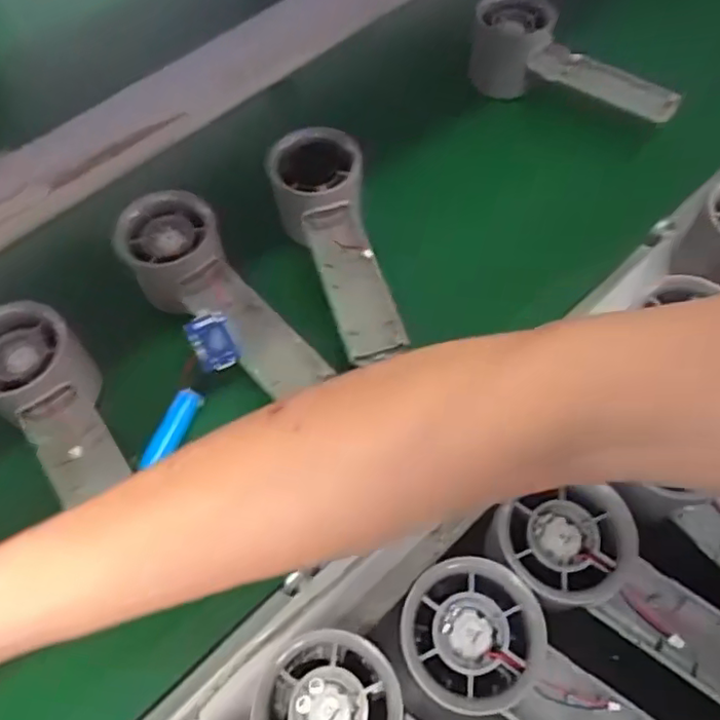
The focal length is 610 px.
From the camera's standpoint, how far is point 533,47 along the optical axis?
1.461 ft

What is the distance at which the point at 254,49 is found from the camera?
523 mm

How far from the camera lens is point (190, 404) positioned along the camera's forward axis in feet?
1.167

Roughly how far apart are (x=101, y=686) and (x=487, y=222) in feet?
1.726

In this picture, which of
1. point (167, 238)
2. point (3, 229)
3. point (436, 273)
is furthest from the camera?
point (436, 273)

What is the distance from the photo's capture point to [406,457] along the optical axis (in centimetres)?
20.4

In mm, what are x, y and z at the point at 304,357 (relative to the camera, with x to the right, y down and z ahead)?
(-31, -1, 347)

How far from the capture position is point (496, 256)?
0.689 m

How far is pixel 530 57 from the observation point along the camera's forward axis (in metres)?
0.447

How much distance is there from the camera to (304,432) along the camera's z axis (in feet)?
0.681

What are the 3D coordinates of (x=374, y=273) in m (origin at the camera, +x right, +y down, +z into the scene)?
(0.009, -0.052, 0.370)

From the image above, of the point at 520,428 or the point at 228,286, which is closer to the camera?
the point at 520,428

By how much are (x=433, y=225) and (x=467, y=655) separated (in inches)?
18.76

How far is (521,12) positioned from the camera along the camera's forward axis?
454 millimetres

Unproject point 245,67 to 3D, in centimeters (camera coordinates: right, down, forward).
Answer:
(-9.8, -25.2, 52.7)

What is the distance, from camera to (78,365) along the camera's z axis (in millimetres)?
341

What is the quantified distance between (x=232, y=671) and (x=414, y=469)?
16.3 centimetres

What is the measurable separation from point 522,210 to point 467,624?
46.8 centimetres

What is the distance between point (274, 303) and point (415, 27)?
33.6cm

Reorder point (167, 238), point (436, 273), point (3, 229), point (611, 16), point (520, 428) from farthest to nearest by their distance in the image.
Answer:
point (436, 273)
point (611, 16)
point (3, 229)
point (167, 238)
point (520, 428)

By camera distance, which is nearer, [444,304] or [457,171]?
[457,171]

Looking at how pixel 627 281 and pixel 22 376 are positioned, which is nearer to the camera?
pixel 22 376

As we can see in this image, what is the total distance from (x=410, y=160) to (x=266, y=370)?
30.2 cm
